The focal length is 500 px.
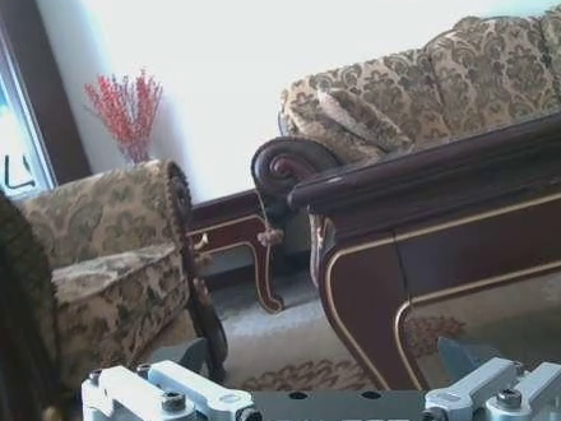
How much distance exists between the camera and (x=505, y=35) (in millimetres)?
2341

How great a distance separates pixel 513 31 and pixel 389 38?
609 mm

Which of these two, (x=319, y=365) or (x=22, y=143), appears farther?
(x=22, y=143)

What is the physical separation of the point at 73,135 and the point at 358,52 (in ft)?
5.259

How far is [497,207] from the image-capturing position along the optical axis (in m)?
0.663

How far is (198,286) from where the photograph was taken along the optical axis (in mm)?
1421

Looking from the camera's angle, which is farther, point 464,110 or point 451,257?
point 464,110

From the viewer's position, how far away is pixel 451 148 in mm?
630

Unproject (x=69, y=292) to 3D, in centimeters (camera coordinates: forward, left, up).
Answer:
(81.1, 33.8, -13.3)

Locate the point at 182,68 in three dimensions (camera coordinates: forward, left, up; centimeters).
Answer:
(277.7, 52.7, 76.9)

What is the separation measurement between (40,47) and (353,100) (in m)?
1.783

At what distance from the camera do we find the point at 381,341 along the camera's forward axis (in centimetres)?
70.3

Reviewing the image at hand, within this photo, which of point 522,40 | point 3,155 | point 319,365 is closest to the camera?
point 319,365

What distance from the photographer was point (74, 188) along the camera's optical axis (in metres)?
1.395

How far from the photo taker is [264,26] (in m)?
2.715

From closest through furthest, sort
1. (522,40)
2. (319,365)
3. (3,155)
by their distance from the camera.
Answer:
1. (319,365)
2. (522,40)
3. (3,155)

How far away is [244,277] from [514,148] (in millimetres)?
2261

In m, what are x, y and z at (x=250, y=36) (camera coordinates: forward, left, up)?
(2.727, 0.158, 0.927)

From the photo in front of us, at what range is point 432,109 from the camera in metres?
2.348

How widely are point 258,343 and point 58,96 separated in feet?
6.091

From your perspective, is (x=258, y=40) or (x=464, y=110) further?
(x=258, y=40)

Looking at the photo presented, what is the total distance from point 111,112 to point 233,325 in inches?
51.98

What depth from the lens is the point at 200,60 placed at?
108.85 inches
